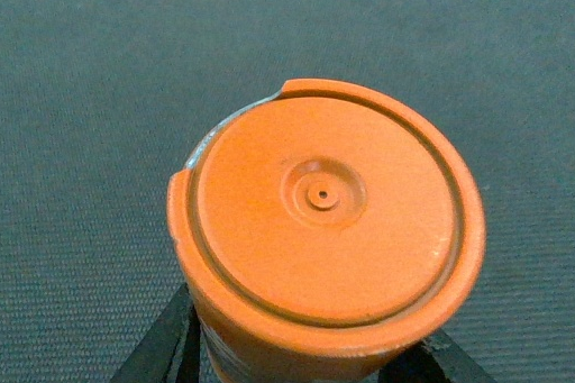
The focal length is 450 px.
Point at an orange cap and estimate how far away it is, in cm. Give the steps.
Position in the image: (325, 210)
Edges: (241, 111), (395, 354)
Span in the image = sqrt((395 - 241)**2 + (354 - 111)**2) = 288 px
True span ~ 4.1 cm
Depth = focal length * true span / span in the image = 450 * 4.1 / 288 = 6.4 cm
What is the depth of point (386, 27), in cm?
26.1
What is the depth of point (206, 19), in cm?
27.2
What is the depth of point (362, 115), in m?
0.070
